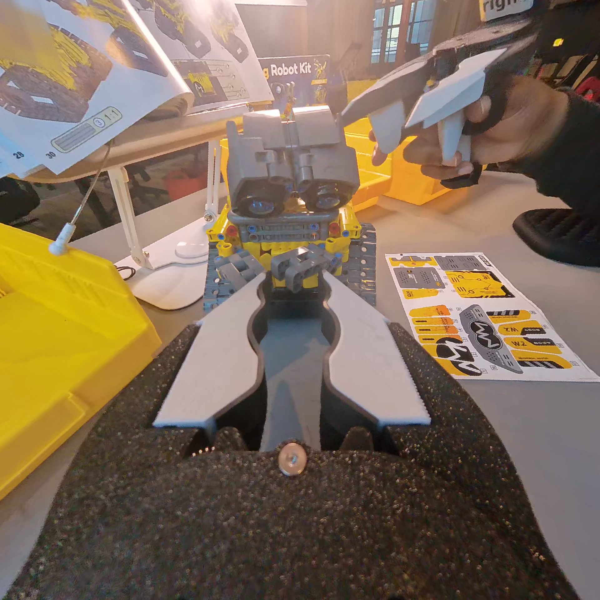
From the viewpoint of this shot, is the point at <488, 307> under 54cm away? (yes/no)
yes
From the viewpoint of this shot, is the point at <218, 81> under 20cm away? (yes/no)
no
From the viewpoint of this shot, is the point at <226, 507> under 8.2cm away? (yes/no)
yes
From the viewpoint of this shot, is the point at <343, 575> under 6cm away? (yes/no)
yes
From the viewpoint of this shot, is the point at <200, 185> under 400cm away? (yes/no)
yes
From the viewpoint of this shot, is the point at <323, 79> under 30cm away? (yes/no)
no
